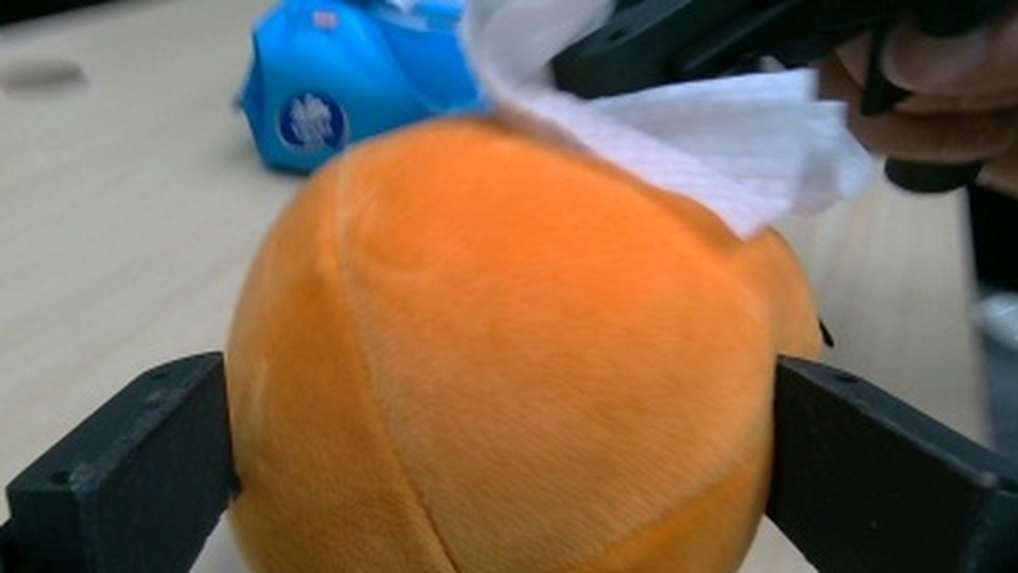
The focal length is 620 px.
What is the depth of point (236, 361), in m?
0.091
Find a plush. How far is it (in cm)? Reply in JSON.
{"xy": [514, 324], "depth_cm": 8.7}
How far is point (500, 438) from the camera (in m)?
0.087
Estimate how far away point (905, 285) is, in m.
0.288
